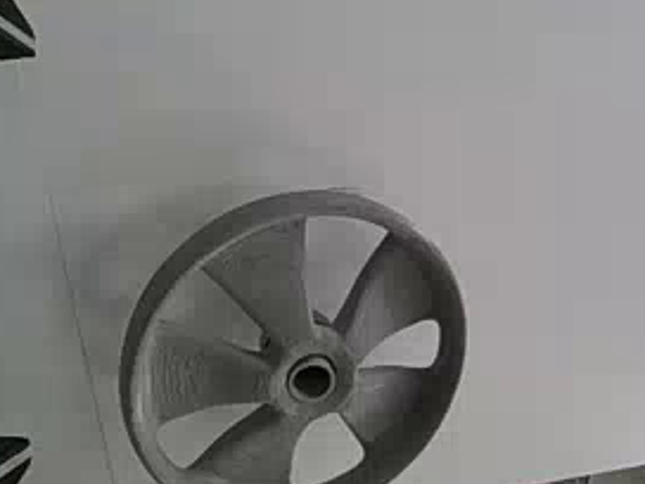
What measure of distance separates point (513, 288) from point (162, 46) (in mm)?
413

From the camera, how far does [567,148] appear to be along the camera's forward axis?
510mm

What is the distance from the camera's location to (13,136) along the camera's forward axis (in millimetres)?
389

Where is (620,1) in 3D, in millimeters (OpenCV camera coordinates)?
(261, -212, 473)

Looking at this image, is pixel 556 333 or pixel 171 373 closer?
pixel 171 373

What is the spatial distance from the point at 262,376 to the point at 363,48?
10.99 inches

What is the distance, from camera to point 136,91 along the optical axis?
1.313 feet

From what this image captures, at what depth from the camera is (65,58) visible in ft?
1.247

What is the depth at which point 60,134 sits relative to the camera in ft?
1.303

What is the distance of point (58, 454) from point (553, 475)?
1.936ft

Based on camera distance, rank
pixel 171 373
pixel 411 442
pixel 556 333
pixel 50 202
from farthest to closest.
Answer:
pixel 556 333, pixel 411 442, pixel 50 202, pixel 171 373

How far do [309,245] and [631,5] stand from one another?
35.7cm

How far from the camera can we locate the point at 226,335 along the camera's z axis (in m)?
0.491

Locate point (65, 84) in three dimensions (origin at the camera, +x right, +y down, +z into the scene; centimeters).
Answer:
(-20.3, -12.4, 38.6)

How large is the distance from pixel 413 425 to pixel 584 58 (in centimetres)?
36.8

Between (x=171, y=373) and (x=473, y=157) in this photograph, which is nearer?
(x=171, y=373)

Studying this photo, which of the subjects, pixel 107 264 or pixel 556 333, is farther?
pixel 556 333

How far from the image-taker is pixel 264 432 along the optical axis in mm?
420

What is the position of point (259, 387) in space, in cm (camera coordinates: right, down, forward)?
(-4.9, 11.2, 38.8)

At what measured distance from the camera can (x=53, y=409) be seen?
47.4 cm

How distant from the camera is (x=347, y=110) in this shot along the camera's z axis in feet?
1.465

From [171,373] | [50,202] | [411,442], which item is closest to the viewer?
[171,373]

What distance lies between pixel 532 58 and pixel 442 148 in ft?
0.360
